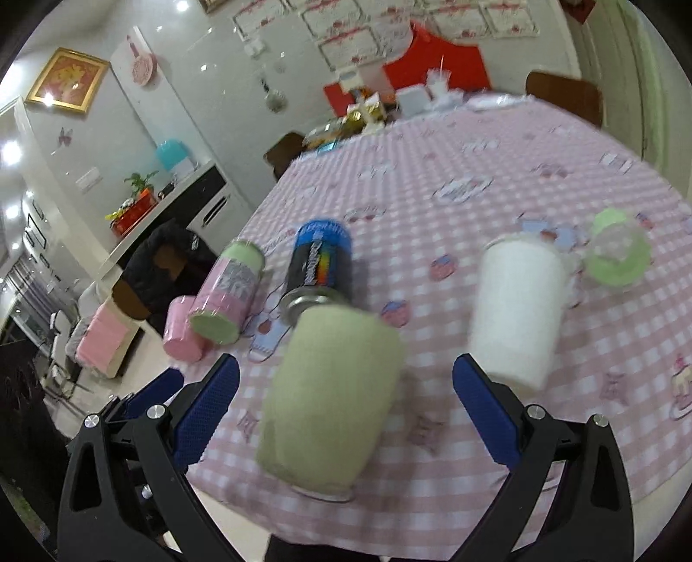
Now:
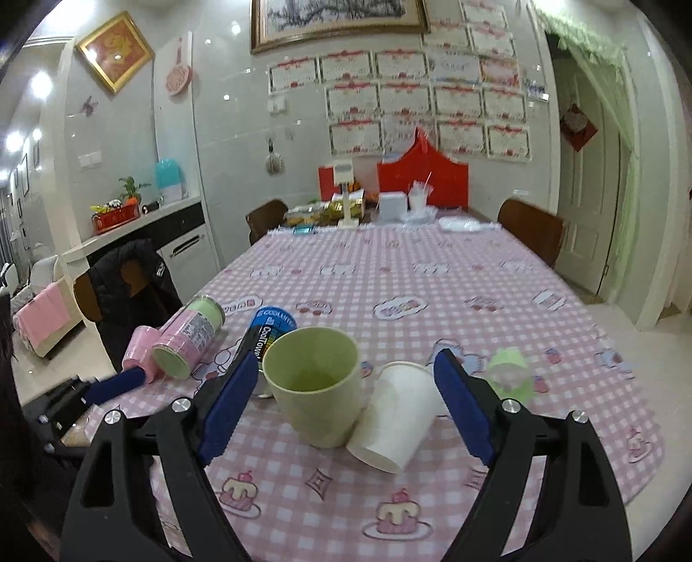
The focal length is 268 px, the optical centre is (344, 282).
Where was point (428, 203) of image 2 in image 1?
[451, 88]
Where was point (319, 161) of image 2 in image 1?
[321, 81]
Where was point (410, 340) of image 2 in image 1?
[488, 220]
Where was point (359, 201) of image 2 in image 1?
[377, 105]
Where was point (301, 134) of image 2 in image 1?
[292, 64]
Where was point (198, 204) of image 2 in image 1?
[213, 168]
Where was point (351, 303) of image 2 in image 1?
[405, 198]
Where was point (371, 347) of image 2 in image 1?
[446, 237]
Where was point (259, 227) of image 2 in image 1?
[281, 162]
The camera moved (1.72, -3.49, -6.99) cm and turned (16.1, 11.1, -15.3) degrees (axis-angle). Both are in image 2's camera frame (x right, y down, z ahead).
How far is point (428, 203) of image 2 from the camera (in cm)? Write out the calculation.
In image 1: (451, 88)
Lens distortion: too large to triangulate
Estimated depth: about 111.3 cm
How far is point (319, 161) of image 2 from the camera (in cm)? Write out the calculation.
In image 1: (321, 81)
Lens distortion: too large to triangulate
Estimated depth: about 129.3 cm
